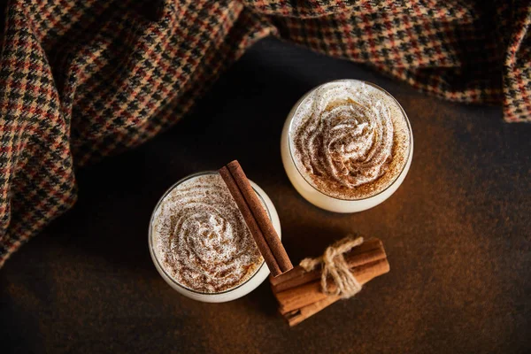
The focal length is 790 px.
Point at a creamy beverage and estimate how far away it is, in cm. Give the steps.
Position in the image: (347, 145)
Endpoints: (324, 207), (368, 83)
Apparent size = √((368 - 324)² + (207 - 83)²) = 132 px
Physical size ≈ 8.6 cm
Depth = focal length · physical size / apparent size = 790 · 8.6 / 132 = 51.5 cm
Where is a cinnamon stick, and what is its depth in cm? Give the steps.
Position in the image: (350, 258)
Endpoints: (271, 287), (382, 247)
Apparent size = √((382 - 271)² + (287 - 247)²) = 118 px
Physical size ≈ 8.3 cm
Depth = focal length · physical size / apparent size = 790 · 8.3 / 118 = 55.6 cm
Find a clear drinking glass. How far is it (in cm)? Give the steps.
Position in the image: (323, 196)
Endpoints: (280, 150), (399, 184)
Apparent size = √((399 - 280)² + (184 - 150)²) = 124 px
Physical size ≈ 8.1 cm
Depth = focal length · physical size / apparent size = 790 · 8.1 / 124 = 51.6 cm
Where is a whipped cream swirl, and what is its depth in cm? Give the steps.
Position in the image: (204, 236)
Endpoints: (180, 184), (228, 288)
Apparent size = √((228 - 180)² + (288 - 184)²) = 115 px
Physical size ≈ 7.5 cm
Depth = focal length · physical size / apparent size = 790 · 7.5 / 115 = 51.5 cm
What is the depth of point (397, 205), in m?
0.574
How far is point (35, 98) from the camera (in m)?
0.516
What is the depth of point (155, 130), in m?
0.575
